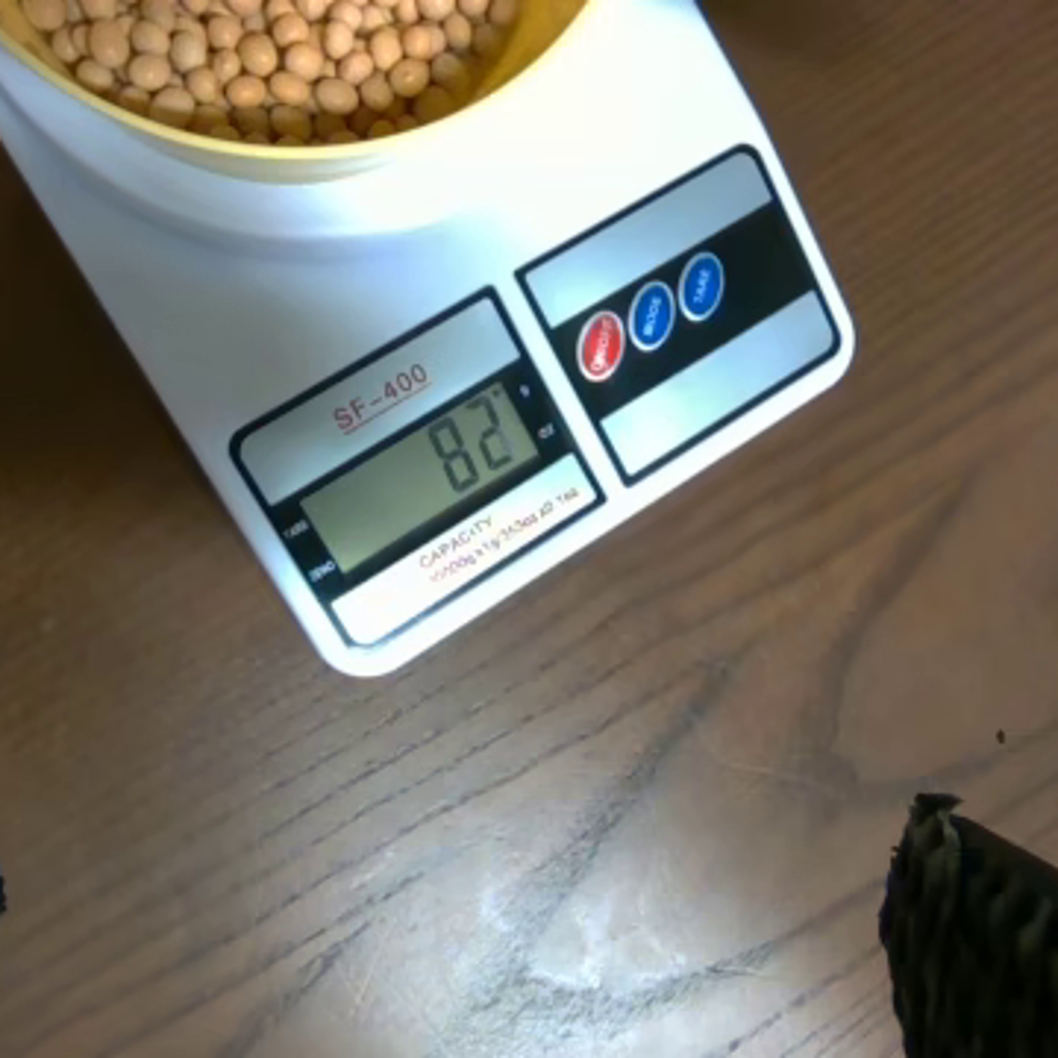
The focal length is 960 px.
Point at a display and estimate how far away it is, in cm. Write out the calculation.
Location: (465, 451)
Endpoints: (322, 535), (519, 419)
Size in the image = √((519 - 322)² + (535 - 419)²) = 229 px
True size ≈ 5.1 cm
Depth = focal length × true size / size in the image = 960 × 5.1 / 229 = 21.4 cm
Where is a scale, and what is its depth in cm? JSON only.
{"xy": [459, 339], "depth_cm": 20.9}
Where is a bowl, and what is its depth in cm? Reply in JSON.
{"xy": [271, 163], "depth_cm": 16.2}
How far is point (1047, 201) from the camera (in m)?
0.265
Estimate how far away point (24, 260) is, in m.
0.213
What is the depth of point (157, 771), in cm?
21.6
